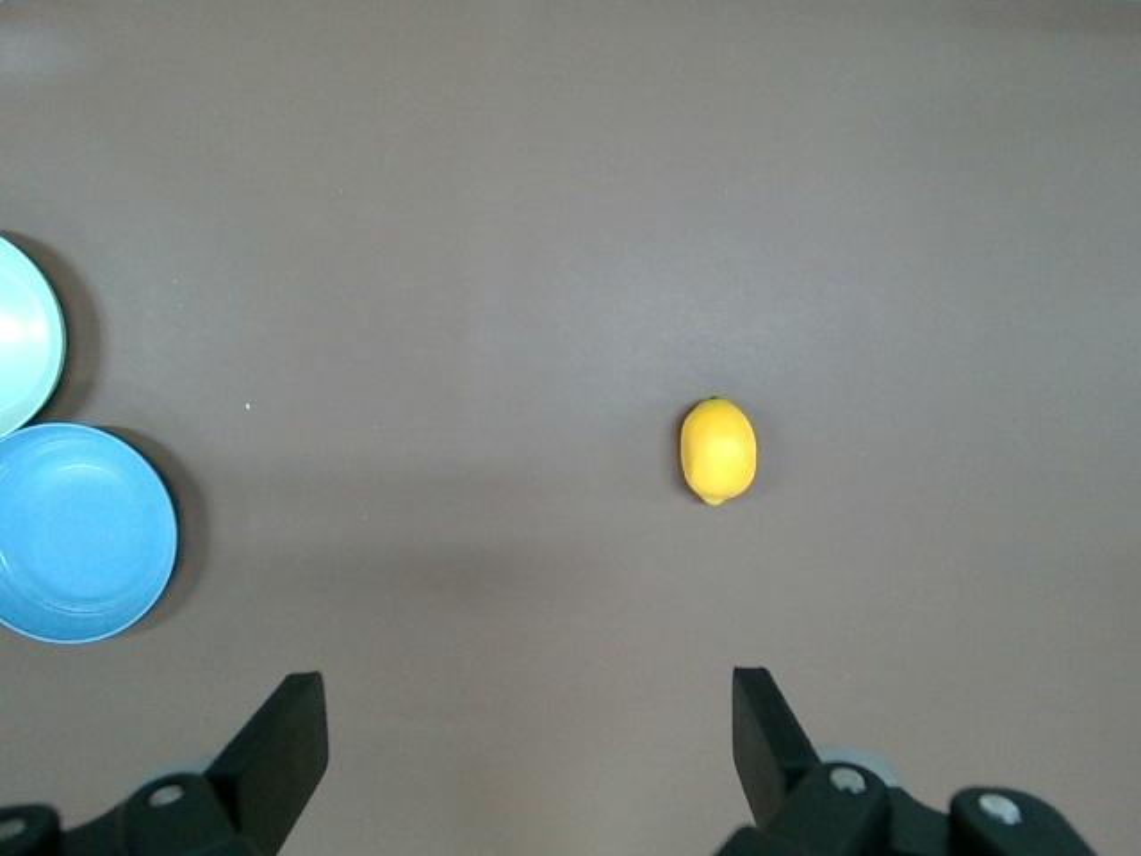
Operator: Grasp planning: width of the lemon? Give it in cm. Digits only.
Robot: 6.3
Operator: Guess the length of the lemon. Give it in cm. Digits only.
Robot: 8.8
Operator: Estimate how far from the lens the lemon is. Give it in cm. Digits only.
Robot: 56.2
